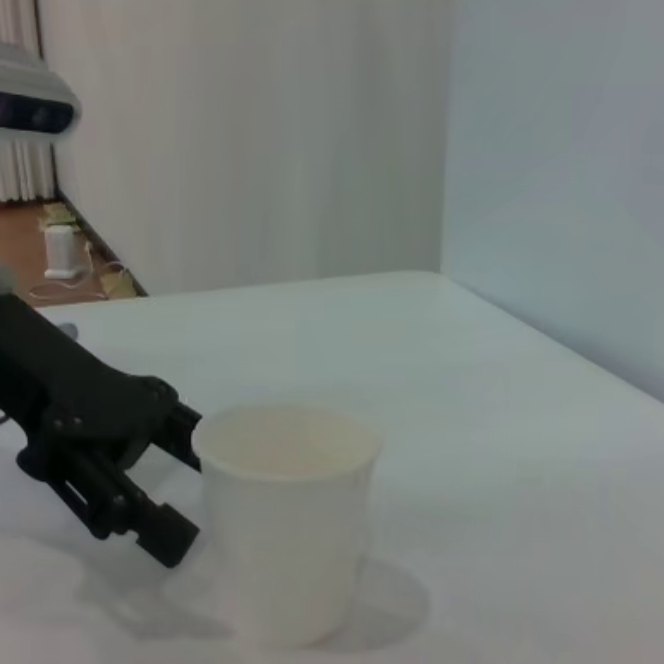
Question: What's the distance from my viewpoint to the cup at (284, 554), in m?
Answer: 0.381 metres

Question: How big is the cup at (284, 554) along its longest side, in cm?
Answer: 9.3 centimetres

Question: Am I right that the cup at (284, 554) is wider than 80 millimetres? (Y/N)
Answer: N

